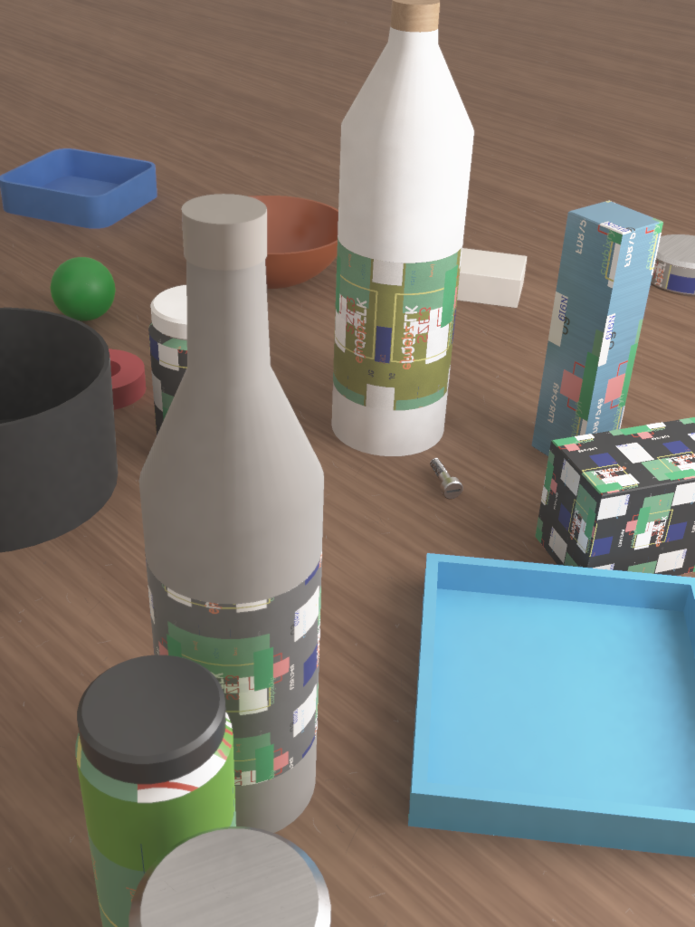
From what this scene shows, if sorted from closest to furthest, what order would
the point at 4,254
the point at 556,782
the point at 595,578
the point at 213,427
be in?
the point at 213,427 < the point at 556,782 < the point at 595,578 < the point at 4,254

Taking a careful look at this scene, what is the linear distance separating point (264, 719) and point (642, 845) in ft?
0.646

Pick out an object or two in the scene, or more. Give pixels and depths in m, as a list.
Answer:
- box [595, 320]: 0.722 m
- bottle [239, 519]: 0.407 m

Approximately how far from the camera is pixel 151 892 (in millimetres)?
350

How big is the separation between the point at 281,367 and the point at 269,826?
471 millimetres

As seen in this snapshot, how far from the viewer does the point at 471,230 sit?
1.188 meters

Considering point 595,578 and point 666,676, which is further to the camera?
point 595,578

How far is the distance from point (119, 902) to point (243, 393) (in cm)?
21.2

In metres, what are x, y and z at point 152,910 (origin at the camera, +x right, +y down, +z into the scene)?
(-0.063, 0.145, 0.344)

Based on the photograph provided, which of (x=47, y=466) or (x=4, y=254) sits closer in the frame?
(x=47, y=466)

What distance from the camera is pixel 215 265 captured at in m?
0.371

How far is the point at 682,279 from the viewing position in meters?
1.047

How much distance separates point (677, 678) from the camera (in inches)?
23.94

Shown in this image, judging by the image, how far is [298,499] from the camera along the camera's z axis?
1.372ft

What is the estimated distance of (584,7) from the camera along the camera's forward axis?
231.3 cm

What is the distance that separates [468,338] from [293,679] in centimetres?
55.7

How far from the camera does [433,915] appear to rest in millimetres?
481

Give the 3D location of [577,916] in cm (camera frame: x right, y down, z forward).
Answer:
(10.5, 20.6, 48.3)
